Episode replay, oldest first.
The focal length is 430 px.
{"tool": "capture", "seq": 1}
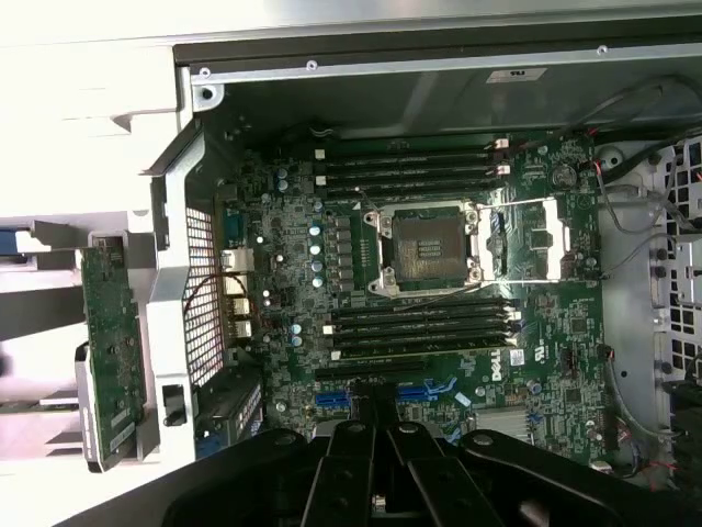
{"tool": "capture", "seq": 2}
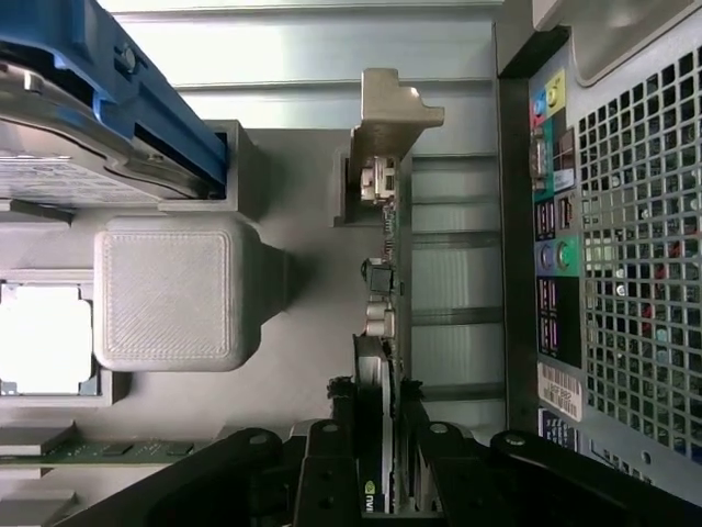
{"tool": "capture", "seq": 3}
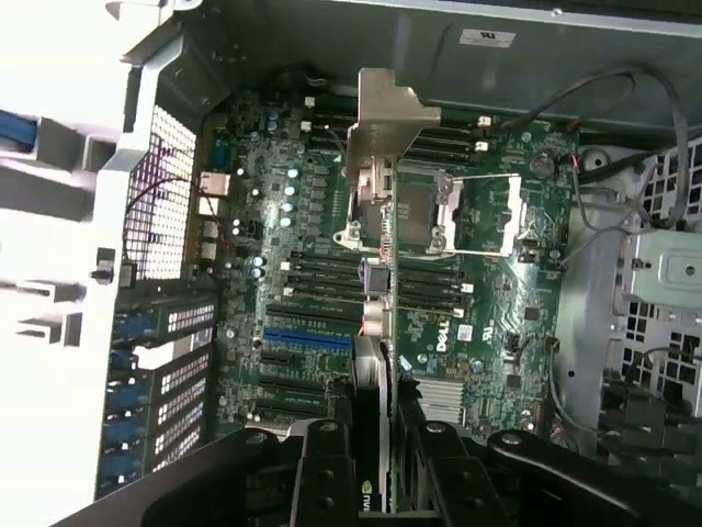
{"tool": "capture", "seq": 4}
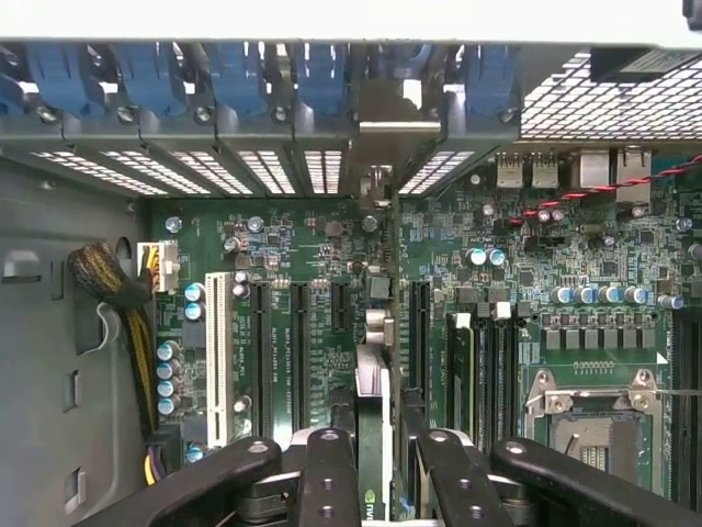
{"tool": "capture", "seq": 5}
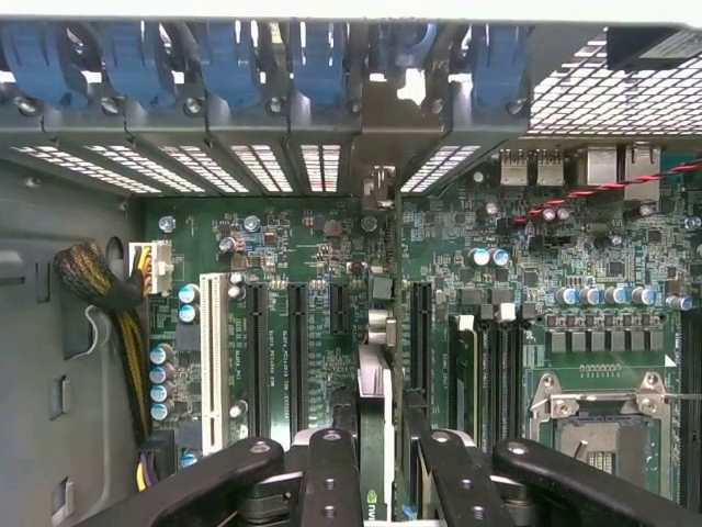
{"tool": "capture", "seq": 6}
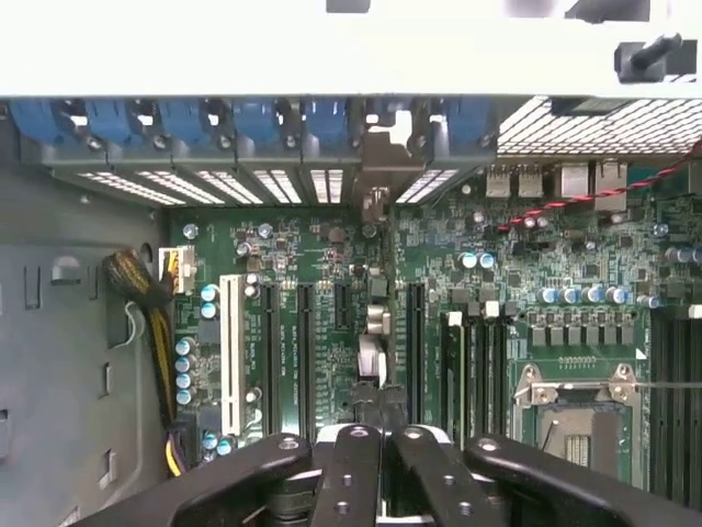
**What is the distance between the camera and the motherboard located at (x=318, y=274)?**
It's 24.4 centimeters away.

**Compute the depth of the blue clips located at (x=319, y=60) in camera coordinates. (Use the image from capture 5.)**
Looks like 9.4 centimeters.

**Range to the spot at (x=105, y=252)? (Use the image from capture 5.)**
Approximately 18.7 centimeters.

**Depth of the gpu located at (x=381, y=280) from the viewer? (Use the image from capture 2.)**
Looks like 15.0 centimeters.

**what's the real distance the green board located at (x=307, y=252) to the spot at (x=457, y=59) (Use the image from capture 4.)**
roughly 13.3 centimeters

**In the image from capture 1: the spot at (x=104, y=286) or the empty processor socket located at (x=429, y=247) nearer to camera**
the spot at (x=104, y=286)

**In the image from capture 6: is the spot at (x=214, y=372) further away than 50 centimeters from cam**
no

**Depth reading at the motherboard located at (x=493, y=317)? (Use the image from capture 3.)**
Its depth is about 36.1 centimeters.

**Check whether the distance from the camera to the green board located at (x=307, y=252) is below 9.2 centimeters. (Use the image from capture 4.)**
no

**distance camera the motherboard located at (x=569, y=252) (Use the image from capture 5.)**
Looks like 22.2 centimeters.

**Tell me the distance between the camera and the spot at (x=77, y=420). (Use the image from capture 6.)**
Approximately 16.4 centimeters.

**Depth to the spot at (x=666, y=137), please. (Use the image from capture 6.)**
Around 18.1 centimeters.

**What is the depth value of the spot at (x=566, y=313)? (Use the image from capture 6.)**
24.7 centimeters.

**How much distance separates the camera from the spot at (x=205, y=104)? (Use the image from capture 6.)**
Approximately 12.5 centimeters.

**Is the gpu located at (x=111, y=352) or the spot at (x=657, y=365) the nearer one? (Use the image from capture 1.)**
The gpu located at (x=111, y=352) is closest.

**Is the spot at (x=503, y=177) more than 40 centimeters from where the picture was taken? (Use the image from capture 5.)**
no

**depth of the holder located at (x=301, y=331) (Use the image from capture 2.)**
Somewhere near 21.7 centimeters.

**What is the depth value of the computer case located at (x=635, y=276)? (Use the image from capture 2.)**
Somewhere near 13.9 centimeters.

